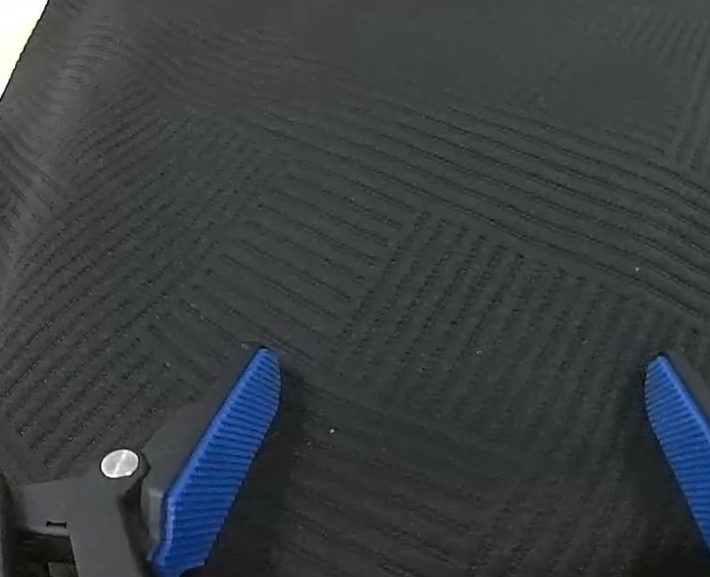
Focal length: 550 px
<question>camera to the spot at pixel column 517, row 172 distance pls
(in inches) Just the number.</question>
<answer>6.4</answer>
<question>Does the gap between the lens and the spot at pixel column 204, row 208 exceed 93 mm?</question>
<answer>Yep</answer>
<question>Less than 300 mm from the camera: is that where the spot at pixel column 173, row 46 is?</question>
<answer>Yep</answer>
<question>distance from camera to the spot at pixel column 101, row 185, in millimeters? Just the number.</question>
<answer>182</answer>
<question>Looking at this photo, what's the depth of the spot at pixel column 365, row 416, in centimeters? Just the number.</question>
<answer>13.3</answer>
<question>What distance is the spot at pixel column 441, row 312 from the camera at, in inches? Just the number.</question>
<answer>5.6</answer>
